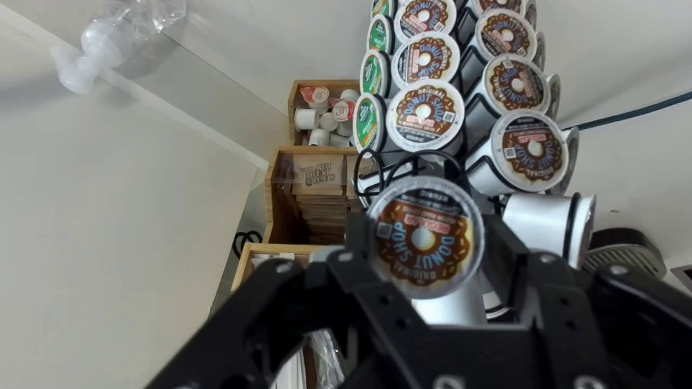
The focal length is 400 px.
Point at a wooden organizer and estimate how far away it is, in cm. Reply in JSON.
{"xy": [337, 85], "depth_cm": 57.0}
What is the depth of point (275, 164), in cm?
48.7
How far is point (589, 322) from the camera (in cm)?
8.9
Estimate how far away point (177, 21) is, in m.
0.521
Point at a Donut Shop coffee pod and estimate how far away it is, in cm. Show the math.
Pixel: (424, 215)
Edges: (423, 176), (429, 298)
Size in pixels = √((429 - 423)² + (298 - 176)²) = 122 px
Real size ≈ 4.9 cm
Distance from the camera = focal length · real size / size in pixels = 400 · 4.9 / 122 = 16.1 cm
